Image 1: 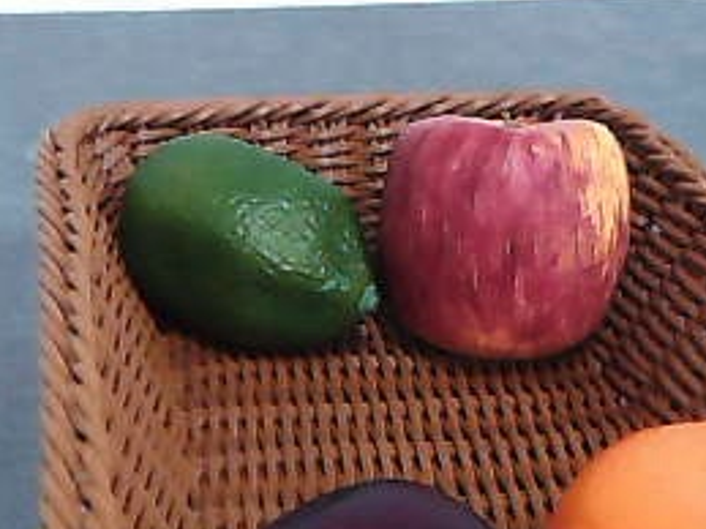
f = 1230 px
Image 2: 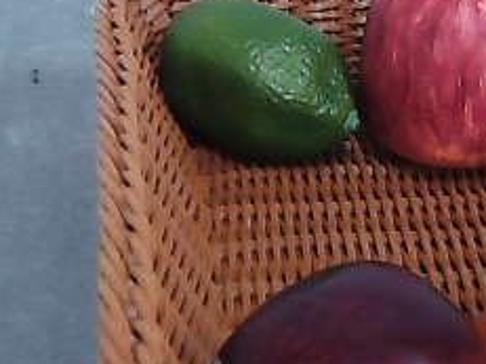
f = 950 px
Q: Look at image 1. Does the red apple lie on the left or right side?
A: right
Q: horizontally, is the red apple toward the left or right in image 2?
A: right
